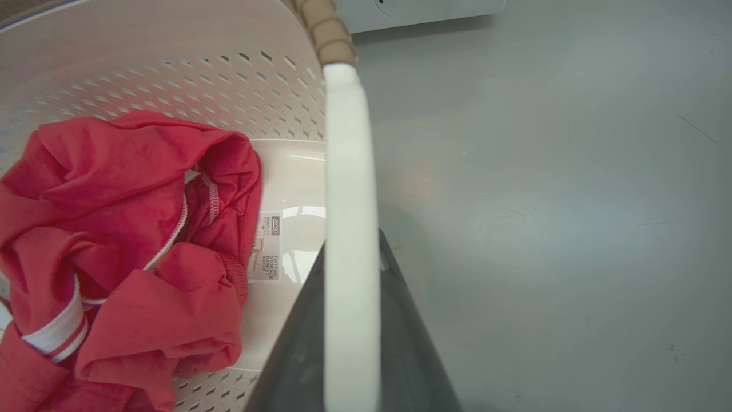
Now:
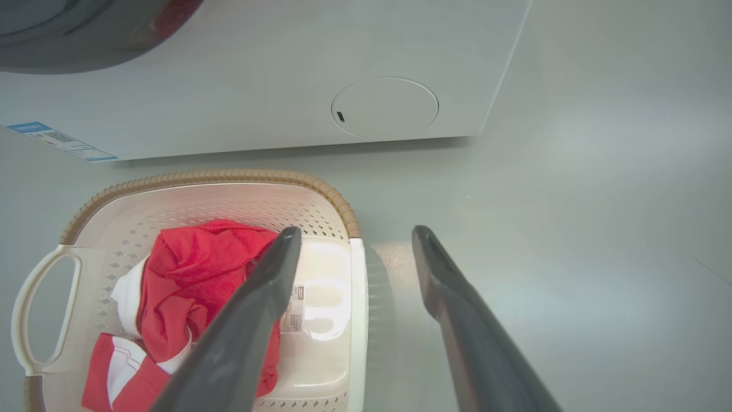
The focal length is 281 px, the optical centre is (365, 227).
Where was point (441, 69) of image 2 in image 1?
out of view
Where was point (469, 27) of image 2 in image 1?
out of view
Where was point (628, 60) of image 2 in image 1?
out of view
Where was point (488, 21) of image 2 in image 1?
out of view
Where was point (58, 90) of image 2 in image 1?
out of view
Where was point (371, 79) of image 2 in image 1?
out of view
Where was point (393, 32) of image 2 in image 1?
out of view
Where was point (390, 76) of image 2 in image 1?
out of view
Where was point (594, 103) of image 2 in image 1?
out of view
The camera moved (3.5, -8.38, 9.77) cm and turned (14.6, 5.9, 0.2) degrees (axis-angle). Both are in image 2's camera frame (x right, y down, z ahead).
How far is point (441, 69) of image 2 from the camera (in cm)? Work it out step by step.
Match in image 1: out of view, so can't triangulate
Estimated depth ~ 25.0 cm
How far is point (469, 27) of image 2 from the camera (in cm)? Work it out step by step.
Match in image 1: out of view, so can't triangulate
Estimated depth ~ 21.1 cm
